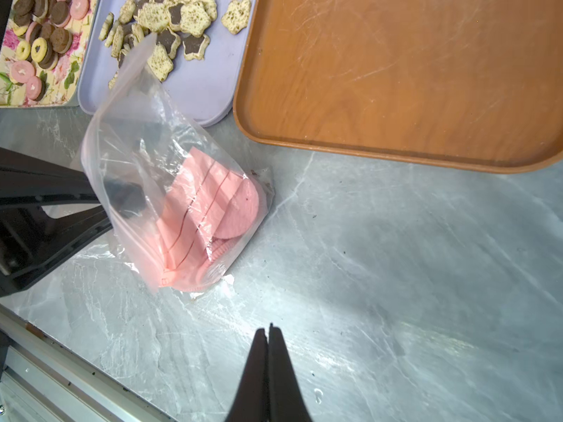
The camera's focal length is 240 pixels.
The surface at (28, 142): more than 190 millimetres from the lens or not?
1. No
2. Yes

2.

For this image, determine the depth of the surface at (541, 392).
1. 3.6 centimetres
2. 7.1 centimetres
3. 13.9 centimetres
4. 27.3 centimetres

3.

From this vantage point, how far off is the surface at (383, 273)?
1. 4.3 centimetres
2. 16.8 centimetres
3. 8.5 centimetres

2.

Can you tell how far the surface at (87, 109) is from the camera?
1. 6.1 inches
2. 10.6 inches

2.

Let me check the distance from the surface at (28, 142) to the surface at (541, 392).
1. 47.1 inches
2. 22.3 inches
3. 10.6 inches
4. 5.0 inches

2.

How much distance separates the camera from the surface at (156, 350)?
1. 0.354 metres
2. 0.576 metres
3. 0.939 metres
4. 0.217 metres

4.

